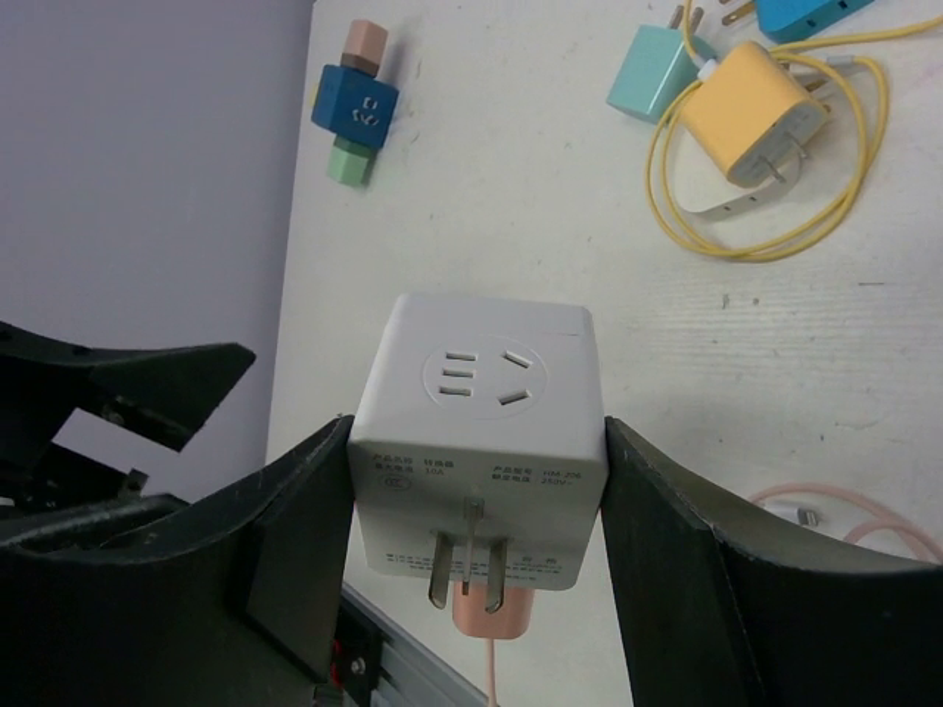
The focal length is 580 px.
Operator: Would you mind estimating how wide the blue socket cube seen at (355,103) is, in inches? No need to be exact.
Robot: 3 in.
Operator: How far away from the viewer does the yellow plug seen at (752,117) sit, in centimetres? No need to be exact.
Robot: 23 cm.
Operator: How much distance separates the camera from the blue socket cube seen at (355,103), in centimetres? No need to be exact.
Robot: 55 cm.
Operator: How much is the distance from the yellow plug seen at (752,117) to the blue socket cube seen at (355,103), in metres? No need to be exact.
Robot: 0.42 m.
